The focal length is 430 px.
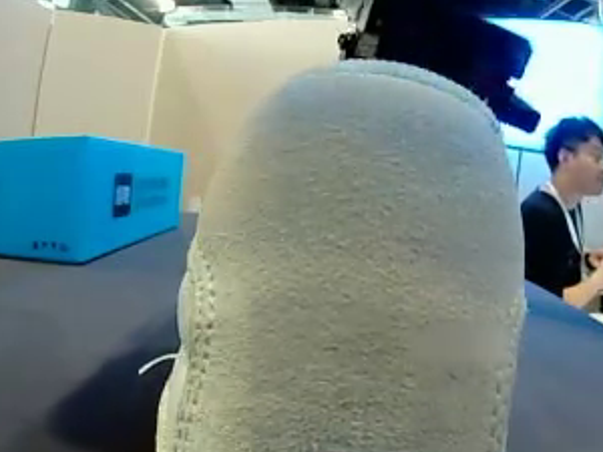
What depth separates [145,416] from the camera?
0.167 metres

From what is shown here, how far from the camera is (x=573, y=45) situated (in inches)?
58.12

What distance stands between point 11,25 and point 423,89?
255.7cm

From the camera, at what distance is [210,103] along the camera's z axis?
8.573 feet

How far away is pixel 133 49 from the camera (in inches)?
99.90

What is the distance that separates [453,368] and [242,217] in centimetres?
4.6

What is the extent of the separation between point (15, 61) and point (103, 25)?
0.657 meters

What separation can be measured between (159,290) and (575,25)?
78.57 inches

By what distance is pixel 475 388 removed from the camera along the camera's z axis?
67 millimetres

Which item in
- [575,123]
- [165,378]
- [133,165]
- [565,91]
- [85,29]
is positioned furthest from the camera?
[85,29]

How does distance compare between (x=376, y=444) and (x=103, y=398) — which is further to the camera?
(x=103, y=398)

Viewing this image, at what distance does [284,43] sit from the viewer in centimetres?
245.8

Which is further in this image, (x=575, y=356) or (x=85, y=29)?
(x=85, y=29)

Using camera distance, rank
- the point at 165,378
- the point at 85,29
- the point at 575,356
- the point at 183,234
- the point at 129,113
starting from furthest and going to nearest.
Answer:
the point at 129,113
the point at 85,29
the point at 183,234
the point at 575,356
the point at 165,378

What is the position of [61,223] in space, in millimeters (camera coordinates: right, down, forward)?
(-262, -13, 415)

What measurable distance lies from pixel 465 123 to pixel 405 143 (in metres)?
0.014

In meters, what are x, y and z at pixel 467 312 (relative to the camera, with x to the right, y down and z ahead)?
(0.029, 0.014, 0.070)

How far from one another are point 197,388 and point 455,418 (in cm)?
4.7

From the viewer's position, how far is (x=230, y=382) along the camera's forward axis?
0.229ft

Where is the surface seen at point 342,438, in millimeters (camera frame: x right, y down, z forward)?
(7, 35, 64)

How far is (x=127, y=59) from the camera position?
2.525m

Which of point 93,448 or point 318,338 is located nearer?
point 318,338

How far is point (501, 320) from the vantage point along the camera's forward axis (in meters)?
0.071
